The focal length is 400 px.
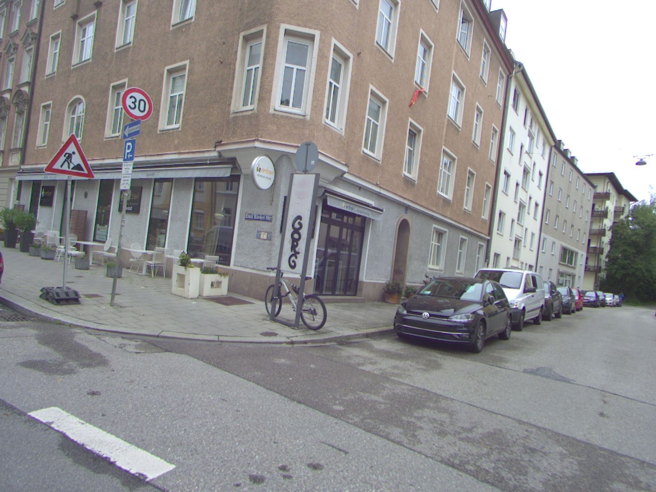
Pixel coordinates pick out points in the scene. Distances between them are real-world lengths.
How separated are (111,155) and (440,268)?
15.1 m

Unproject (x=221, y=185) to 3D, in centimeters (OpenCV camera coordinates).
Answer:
(-335, -182, 1269)

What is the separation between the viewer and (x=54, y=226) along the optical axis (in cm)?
1819

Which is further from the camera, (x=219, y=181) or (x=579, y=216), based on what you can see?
(x=579, y=216)

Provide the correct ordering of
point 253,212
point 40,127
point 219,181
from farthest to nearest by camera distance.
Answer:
point 40,127 → point 219,181 → point 253,212

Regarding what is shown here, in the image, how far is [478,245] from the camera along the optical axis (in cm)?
2390

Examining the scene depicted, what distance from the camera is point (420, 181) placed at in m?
16.9

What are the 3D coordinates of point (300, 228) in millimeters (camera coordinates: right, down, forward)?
(-550, -322, 7975)

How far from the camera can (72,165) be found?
7295 millimetres

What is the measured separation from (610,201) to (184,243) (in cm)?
7595

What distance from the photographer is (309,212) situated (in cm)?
791

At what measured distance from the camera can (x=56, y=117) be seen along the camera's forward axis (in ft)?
62.1

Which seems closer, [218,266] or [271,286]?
[271,286]

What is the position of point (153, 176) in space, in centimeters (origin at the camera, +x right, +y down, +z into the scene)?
(-570, -217, 1314)

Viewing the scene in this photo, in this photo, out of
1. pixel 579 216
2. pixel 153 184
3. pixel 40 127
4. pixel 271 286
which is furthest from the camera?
pixel 579 216

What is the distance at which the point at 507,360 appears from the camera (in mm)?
7608

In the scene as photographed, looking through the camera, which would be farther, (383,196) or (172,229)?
(383,196)

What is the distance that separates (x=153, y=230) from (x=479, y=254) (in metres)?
19.1

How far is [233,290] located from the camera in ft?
35.8

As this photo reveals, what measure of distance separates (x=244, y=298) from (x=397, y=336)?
3.91 metres

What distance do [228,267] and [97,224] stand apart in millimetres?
7931

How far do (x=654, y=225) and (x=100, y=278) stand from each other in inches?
2852

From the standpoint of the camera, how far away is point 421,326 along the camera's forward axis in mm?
8007
